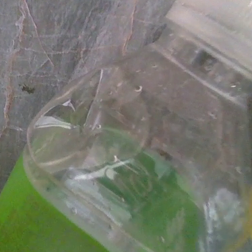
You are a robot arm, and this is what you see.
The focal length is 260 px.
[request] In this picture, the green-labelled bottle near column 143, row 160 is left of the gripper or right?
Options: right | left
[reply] right
